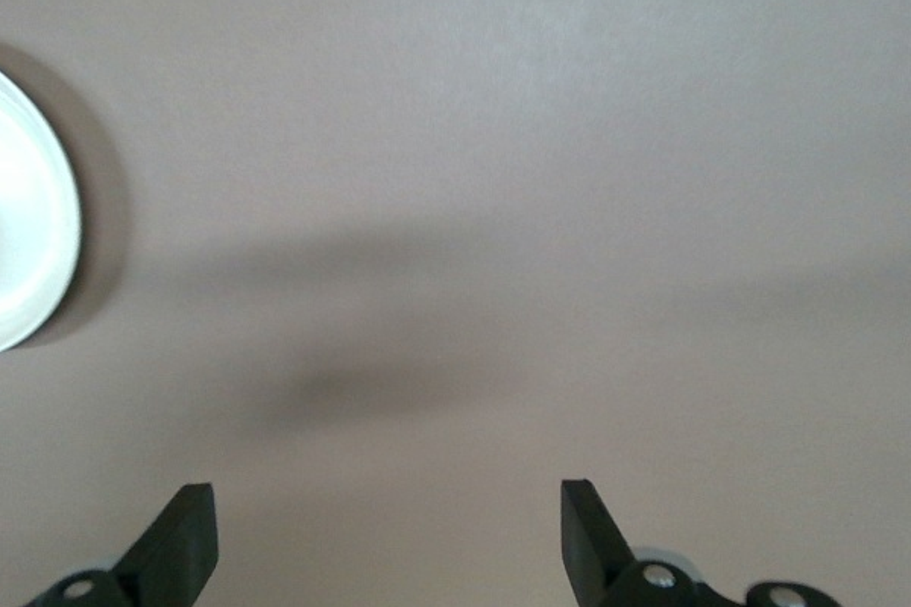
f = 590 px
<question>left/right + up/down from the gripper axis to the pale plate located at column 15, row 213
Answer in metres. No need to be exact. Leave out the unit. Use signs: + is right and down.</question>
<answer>(-0.24, -0.08)</answer>
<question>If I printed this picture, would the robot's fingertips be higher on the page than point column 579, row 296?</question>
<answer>no</answer>
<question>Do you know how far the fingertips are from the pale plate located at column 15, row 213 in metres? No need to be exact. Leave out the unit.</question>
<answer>0.32</answer>
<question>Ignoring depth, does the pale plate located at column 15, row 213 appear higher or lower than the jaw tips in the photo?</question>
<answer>higher</answer>
